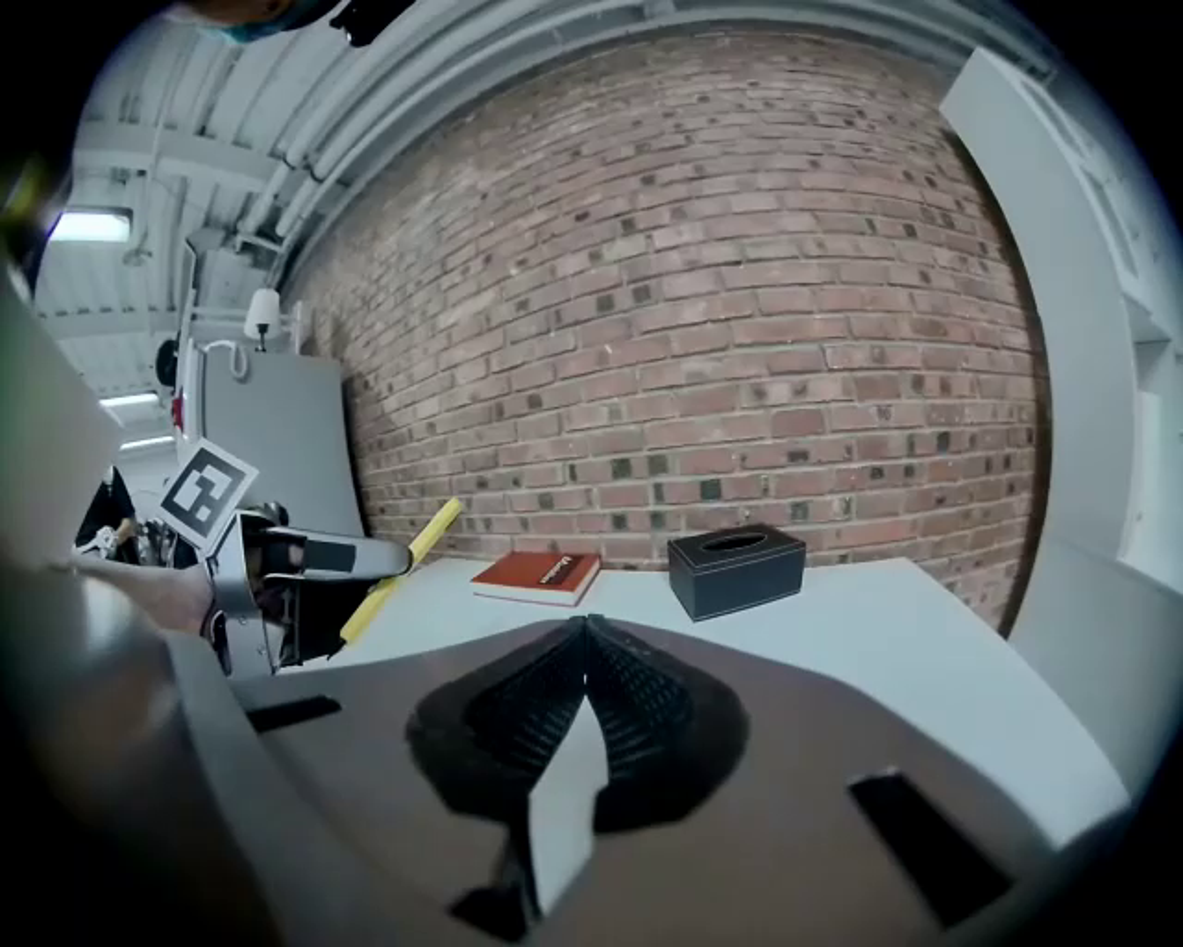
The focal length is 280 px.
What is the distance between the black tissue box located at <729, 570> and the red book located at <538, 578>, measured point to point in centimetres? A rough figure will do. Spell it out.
Thirty-five centimetres.
